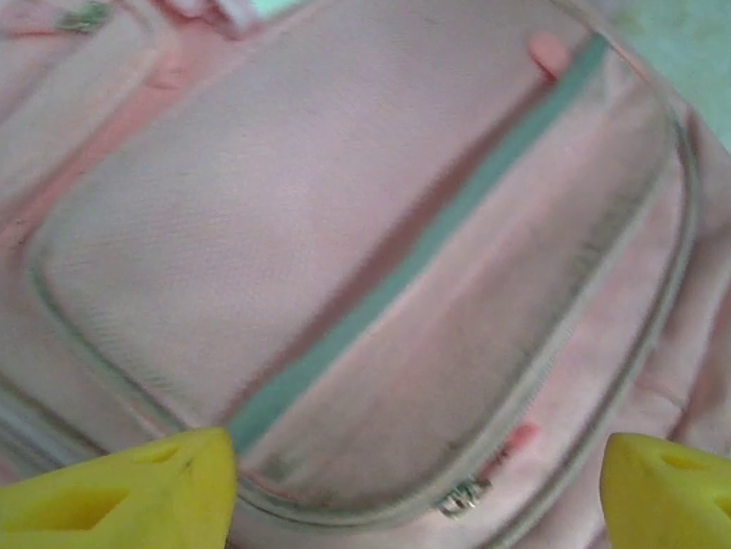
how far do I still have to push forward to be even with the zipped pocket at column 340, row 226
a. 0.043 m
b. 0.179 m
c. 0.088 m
c
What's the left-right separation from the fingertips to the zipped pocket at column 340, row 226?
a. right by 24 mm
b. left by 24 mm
b
